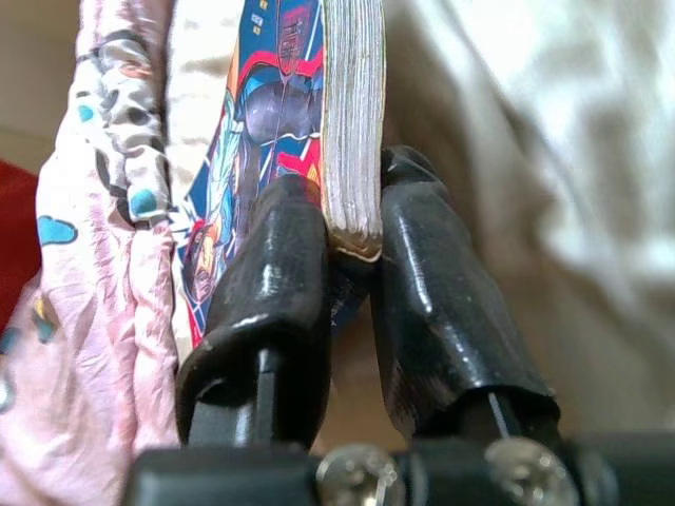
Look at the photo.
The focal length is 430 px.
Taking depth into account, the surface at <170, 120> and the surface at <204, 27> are 86 millimeters apart.
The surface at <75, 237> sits 379 millimeters from the camera.
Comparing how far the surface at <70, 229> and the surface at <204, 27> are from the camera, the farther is the surface at <70, 229>.
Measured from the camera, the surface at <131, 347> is 314 millimeters away.
